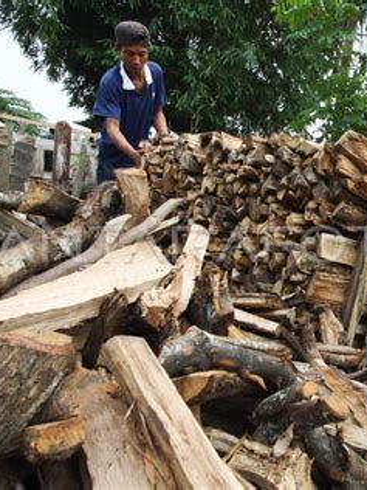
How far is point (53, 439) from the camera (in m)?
1.418
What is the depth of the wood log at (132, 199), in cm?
273.6
